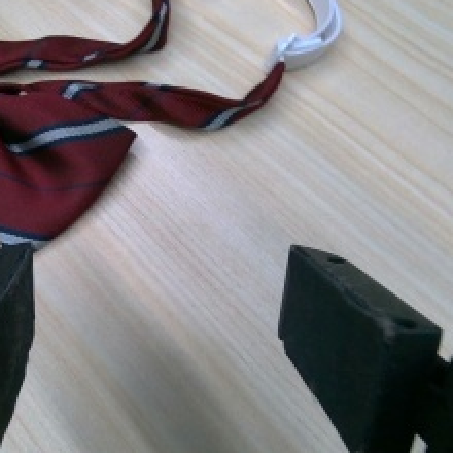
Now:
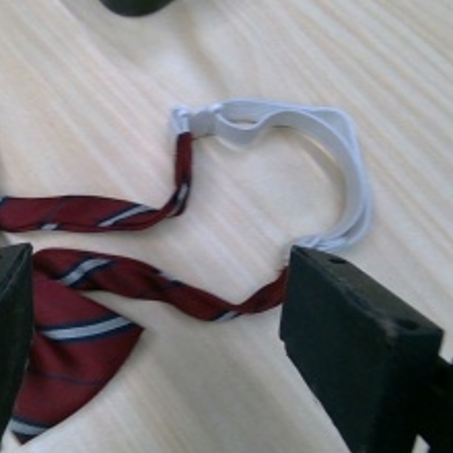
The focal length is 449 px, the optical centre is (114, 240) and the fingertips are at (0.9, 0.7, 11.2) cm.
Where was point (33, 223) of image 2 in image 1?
[19, 58]
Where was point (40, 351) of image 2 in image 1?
[27, 168]
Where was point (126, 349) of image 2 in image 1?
[120, 153]
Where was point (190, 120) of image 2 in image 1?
out of view
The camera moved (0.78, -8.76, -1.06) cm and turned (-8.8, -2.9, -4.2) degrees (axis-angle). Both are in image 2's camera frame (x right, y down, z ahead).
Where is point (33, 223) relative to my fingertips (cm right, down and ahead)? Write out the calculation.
Match in image 1: (19, 58)
Lens distortion: small
Corrected for the turn = (19, 58) rotated by (8.8, 2.9, 4.2) degrees = (53, -32)
Parallax in y = -32 - 223 = -255 px
Pixels from centre = -32 - 240 = -272 px
Depth = (focal length * move down - pixels from centre * move ahead) / parallax = (449 * (-8.76) - (-272) * (-1.06)) / (-255) = (-3933.24 - 288.32) / (-255) = -4221.56 / (-255) = 16.6 cm
Right of the camera = (x - centre x) * depth / focal length = (33 - 114) * 16.6 / 449 = -3.0 cm
Down from the camera = (y - centre y) * depth / focal length = (223 - 240) * 16.6 / 449 = -0.6 cm
Offset = (right, down, depth) - fingertips = (-3.0, -0.6, 16.6) - (0.9, 0.7, 11.2) = (-3.9, -1.3, 5.4) cm
Between the fingers? no
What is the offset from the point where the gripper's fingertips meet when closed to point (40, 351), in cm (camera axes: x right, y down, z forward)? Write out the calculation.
Match in image 1: (27, 168)
Lens distortion: small
Corrected for the turn = (27, 168) rotated by (8.8, 2.9, 4.2) degrees = (56, 90)
Parallax in y = 90 - 351 = -261 px
Pixels from centre = 90 - 240 = -150 px
Depth = (focal length * move down - pixels from centre * move ahead) / parallax = (449 * (-8.76) - (-150) * (-1.06)) / (-261) = (-3933.24 - 159) / (-261) = -4092.24 / (-261) = 15.7 cm
Right of the camera = (x - centre x) * depth / focal length = (40 - 114) * 15.7 / 449 = -2.6 cm
Down from the camera = (y - centre y) * depth / focal length = (351 - 240) * 15.7 / 449 = 3.9 cm
Offset = (right, down, depth) - fingertips = (-2.6, 3.9, 15.7) - (0.9, 0.7, 11.2) = (-3.5, 3.2, 4.5) cm
Between the fingers? no
